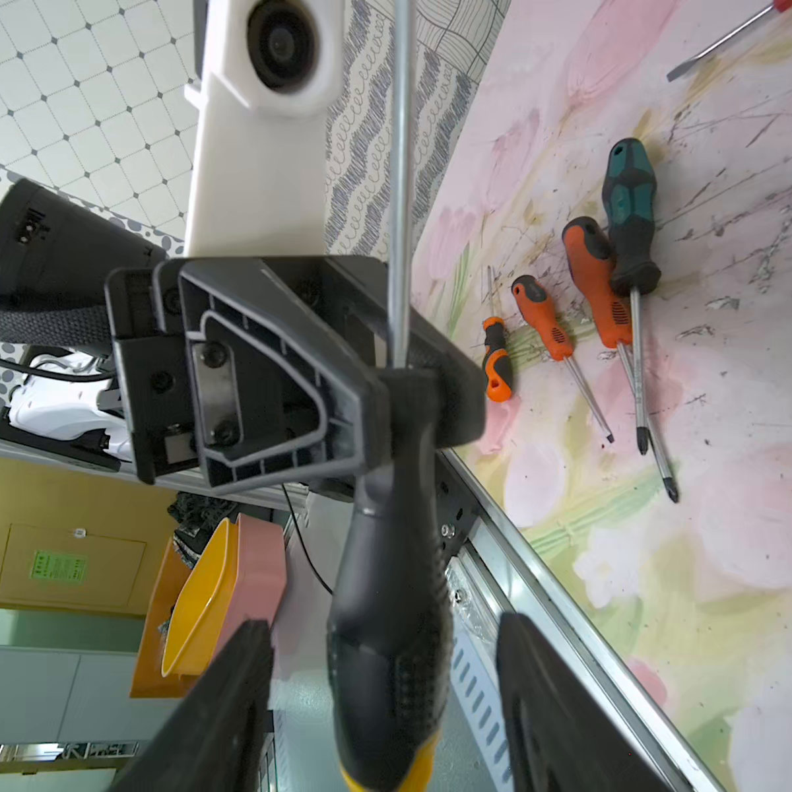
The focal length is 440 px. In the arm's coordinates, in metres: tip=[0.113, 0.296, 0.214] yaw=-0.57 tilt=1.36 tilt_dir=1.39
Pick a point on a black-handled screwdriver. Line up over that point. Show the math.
Black-handled screwdriver: pixel (390, 616)
Spot straight below the gripper: (381, 639)
Gap right in the picture ≈ 0.008 m
Gap up in the picture ≈ 0.003 m
Picture right, in the arm's axes = (cos(yaw), sin(yaw)) = (cos(-0.57), sin(-0.57)) = (0.842, -0.540)
Picture up, in the arm's axes = (-sin(yaw), cos(yaw)) = (0.540, 0.842)
Move = gap right · picture right + gap up · picture up = 0.008 · (0.842, -0.540) + 0.003 · (0.540, 0.842) = (0.008, -0.002) m
Goal = tip + move = (0.113, 0.296) + (0.008, -0.002) = (0.121, 0.294) m
Distance to move = √(0.008² + (-0.002)²) = 0.008 m
Lined up already (within 0.02 m)? 0.008 < 0.02, so yes
